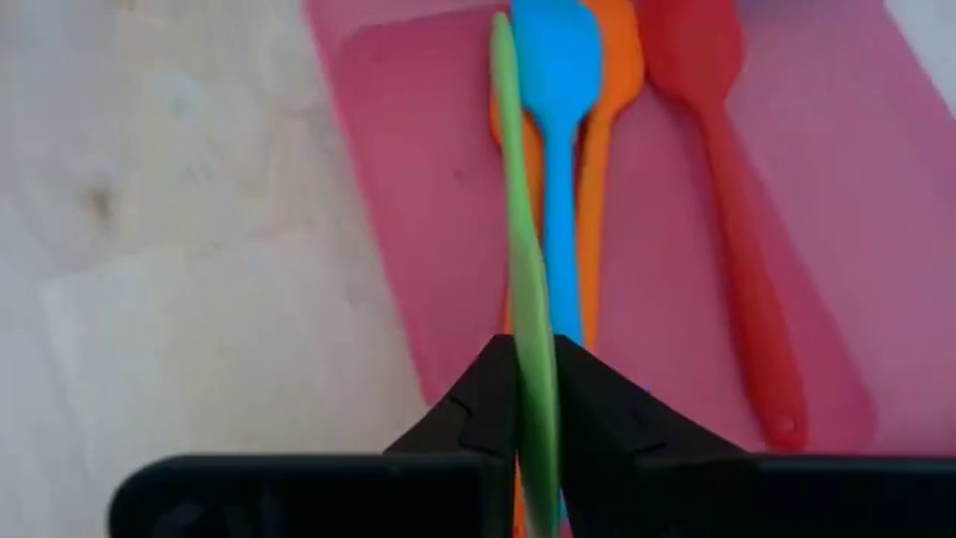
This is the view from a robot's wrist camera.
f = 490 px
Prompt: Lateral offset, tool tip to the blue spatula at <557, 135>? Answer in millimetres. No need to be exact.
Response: Right: 19 millimetres

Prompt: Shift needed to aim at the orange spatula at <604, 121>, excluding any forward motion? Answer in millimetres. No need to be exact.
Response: Right: 41 millimetres, up: 43 millimetres

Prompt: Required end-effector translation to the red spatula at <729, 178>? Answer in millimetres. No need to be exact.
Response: Right: 99 millimetres, up: 19 millimetres, forward: 117 millimetres

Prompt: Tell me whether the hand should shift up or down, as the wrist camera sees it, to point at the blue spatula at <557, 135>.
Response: Up

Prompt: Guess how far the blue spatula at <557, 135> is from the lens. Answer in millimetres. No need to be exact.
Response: 189 millimetres

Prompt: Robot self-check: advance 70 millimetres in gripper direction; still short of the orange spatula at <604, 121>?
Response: Yes

